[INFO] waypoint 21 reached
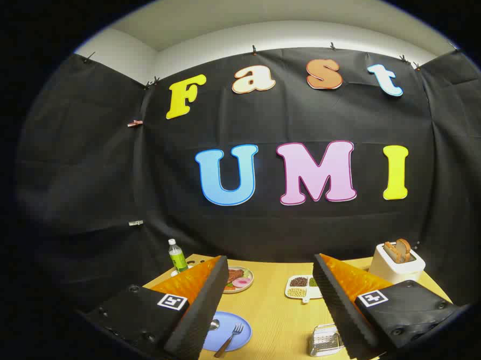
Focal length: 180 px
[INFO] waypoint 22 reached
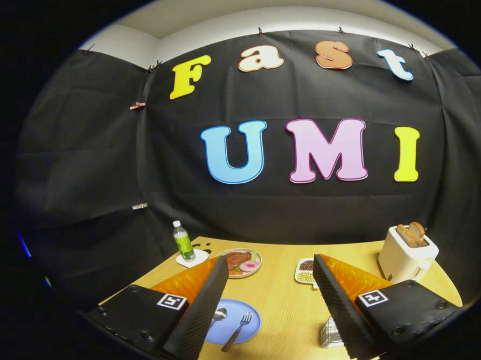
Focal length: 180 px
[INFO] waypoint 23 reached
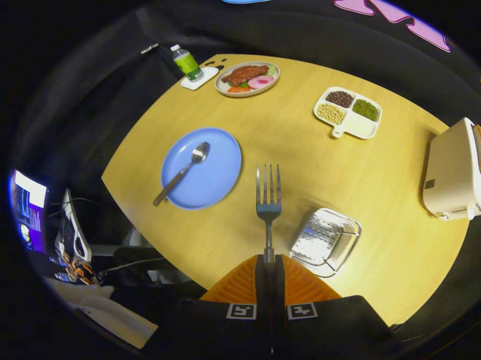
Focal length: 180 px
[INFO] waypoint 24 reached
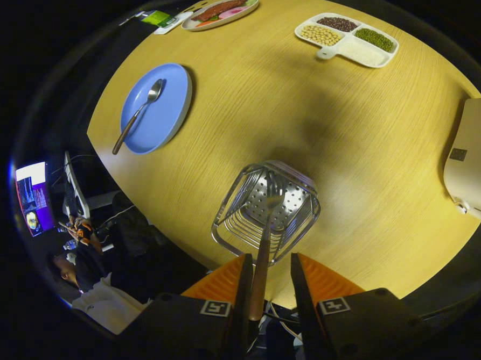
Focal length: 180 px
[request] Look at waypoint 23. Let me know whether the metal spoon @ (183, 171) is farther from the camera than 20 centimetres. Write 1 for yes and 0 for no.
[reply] 1
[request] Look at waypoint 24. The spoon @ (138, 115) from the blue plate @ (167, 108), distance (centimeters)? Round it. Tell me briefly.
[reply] 9 centimetres or so.
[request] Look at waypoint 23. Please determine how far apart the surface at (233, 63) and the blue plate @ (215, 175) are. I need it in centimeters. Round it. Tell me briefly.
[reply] ~54 centimetres
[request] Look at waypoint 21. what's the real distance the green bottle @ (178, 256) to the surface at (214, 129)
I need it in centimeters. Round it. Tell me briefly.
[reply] About 71 centimetres, straight-line.
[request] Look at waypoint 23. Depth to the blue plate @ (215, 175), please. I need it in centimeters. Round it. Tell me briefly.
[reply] Close to 38 centimetres.
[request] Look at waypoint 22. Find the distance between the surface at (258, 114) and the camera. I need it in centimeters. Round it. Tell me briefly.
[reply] 74 centimetres from the camera.
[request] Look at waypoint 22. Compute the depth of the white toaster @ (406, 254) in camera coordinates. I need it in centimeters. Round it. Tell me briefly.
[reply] About 26 centimetres.
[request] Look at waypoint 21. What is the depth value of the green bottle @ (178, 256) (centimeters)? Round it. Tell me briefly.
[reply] 67 centimetres.
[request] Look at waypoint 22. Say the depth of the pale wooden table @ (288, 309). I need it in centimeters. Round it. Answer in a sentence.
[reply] The depth is 35 centimetres.
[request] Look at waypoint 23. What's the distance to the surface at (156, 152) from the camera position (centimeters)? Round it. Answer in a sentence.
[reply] I'd say 48 centimetres.
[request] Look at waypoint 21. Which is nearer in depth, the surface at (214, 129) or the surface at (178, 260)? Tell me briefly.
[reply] Closer: the surface at (178, 260)
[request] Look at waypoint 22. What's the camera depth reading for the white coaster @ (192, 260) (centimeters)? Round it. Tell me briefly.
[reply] 69 centimetres or so.
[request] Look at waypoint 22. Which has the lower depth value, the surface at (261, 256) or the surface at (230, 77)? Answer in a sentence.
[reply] I'd say the surface at (261, 256).
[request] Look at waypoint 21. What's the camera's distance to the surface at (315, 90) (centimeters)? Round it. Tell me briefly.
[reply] Close to 70 centimetres.
